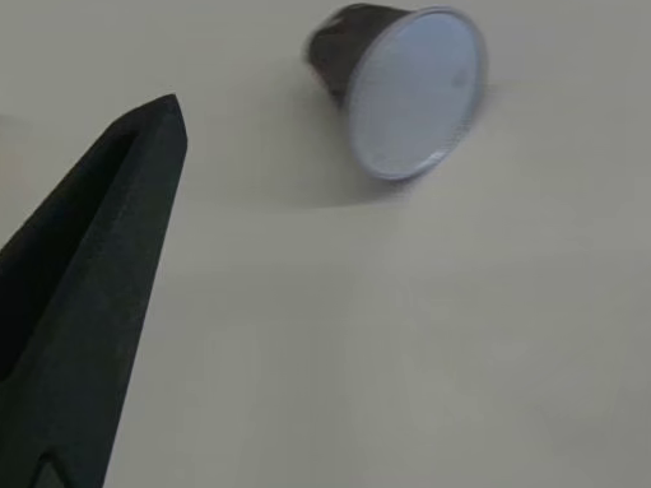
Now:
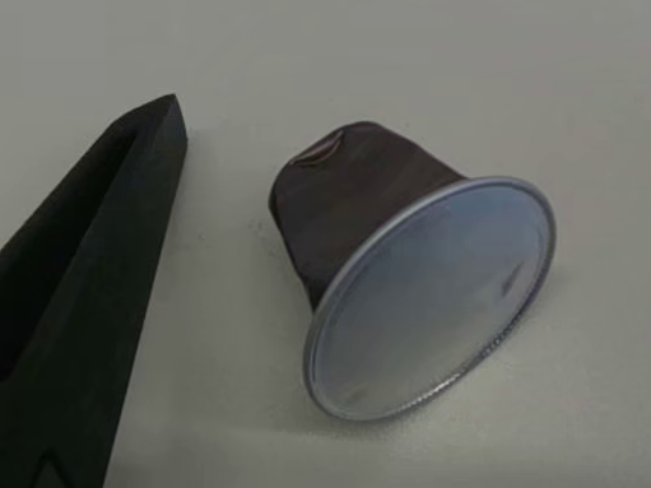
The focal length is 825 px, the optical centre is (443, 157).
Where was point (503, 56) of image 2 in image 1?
out of view
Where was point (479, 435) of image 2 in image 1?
[454, 186]
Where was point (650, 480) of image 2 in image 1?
[559, 192]
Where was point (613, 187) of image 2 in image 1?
[513, 38]
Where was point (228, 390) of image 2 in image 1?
[296, 190]
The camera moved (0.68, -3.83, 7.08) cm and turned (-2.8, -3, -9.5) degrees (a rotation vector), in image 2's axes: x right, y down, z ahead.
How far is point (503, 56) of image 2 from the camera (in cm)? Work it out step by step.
Same point in image 1: out of view, so can't triangulate
Depth by eye ~ 13.3 cm
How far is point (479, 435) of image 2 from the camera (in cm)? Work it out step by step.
Same point in image 1: (454, 186)
Lens distortion: small
Without the rotation = (454, 186) rotated by (2.8, 3, 9.5) degrees = (495, 151)
Disparity in y = 151 - 435 = -284 px
Pixels from centre = 151 - 157 = -6 px
Depth = (focal length * move down - pixels from centre * move ahead) / disparity = (825 * (-3.83) - (-6) * 7.08) / (-284) = (-3159.75 - (-42.48)) / (-284) = -3117.27 / (-284) = 11.0 cm
